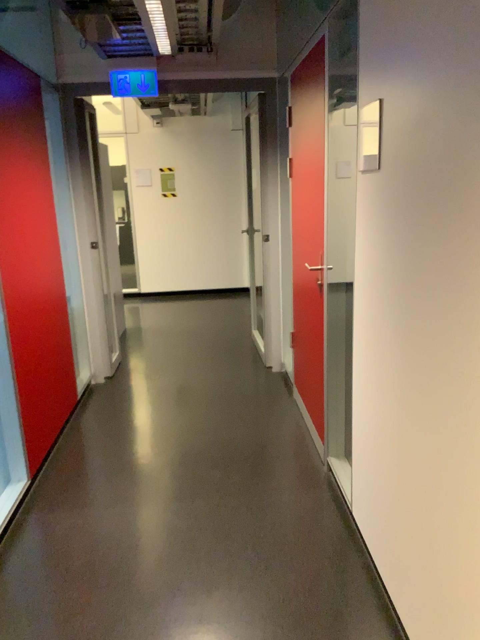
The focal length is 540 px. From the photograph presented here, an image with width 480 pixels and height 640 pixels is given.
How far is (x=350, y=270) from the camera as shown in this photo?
92.0 inches

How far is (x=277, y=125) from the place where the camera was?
390 centimetres

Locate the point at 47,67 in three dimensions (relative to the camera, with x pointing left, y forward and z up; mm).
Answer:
(1300, 3633, 1667)

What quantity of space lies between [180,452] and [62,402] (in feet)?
2.67

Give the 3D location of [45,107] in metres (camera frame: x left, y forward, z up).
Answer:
(1.19, 3.28, 1.26)

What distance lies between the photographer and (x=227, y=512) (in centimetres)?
245

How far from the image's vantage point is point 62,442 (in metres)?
3.17

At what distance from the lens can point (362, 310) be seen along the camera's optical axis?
6.58ft

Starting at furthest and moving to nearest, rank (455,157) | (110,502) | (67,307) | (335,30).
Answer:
(67,307)
(110,502)
(335,30)
(455,157)

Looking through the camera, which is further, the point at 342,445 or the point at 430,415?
the point at 342,445

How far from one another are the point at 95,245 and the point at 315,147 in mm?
2168

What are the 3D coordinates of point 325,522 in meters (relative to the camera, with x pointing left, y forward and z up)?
(-0.38, 2.34, -0.92)

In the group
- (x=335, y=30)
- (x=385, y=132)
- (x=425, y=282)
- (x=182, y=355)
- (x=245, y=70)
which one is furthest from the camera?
(x=182, y=355)

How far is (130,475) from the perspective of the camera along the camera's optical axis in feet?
9.20

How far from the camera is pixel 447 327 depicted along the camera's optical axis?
127cm

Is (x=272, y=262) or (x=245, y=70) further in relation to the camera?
(x=272, y=262)

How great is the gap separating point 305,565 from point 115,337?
9.32 feet

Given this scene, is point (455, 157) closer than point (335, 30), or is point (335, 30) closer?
point (455, 157)

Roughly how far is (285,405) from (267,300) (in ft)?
3.56

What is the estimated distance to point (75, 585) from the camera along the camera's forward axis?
2039mm

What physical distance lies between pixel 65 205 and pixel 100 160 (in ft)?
2.46

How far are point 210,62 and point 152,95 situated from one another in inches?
17.9

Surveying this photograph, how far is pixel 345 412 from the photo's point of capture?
255 centimetres
